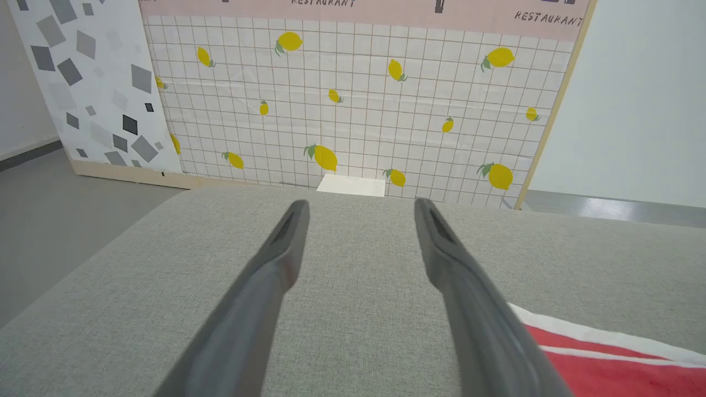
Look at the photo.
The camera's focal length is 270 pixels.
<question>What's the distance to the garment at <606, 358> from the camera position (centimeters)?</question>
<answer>19.6 centimeters.</answer>
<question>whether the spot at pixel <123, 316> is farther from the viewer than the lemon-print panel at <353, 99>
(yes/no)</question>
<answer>No.</answer>
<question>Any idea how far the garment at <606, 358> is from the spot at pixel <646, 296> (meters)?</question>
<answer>0.124 meters.</answer>
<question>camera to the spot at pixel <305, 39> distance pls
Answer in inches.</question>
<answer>29.6 inches.</answer>
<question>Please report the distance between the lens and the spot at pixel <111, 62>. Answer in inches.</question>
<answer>33.5 inches.</answer>
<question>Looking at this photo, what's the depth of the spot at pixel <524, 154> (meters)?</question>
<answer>0.822 meters.</answer>
